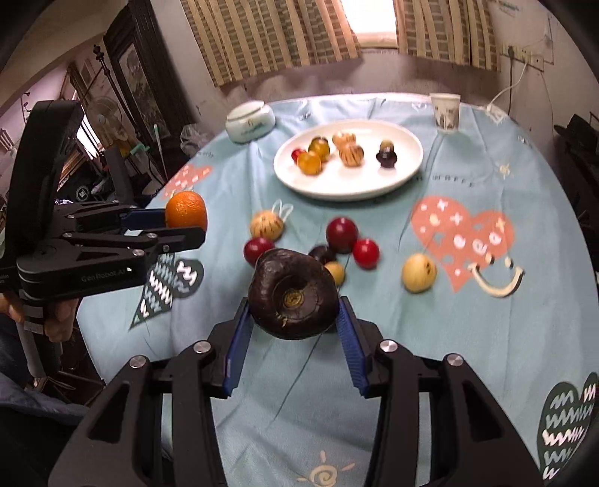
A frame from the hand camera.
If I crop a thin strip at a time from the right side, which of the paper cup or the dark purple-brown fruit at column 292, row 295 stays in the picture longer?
the dark purple-brown fruit
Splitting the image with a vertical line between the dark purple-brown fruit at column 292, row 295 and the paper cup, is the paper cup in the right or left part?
right
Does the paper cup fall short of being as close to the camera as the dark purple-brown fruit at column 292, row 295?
yes
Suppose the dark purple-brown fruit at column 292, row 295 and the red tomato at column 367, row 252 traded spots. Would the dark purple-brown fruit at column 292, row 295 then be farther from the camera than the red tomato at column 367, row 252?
yes
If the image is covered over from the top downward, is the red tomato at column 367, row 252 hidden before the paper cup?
no
